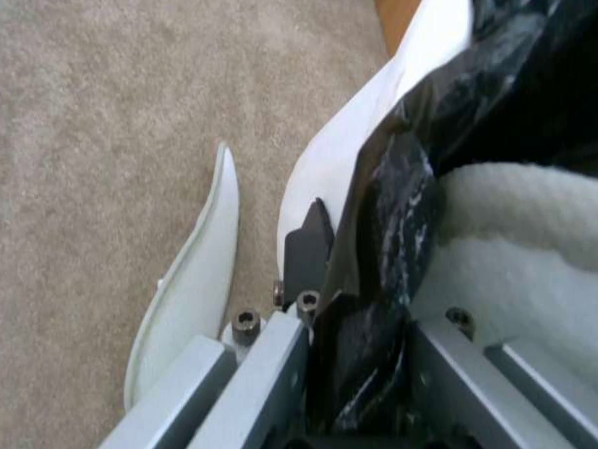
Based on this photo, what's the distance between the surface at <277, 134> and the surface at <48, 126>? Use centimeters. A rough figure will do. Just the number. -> 31
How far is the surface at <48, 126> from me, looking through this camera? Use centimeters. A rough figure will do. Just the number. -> 38
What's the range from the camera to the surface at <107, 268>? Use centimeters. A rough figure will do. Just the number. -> 35
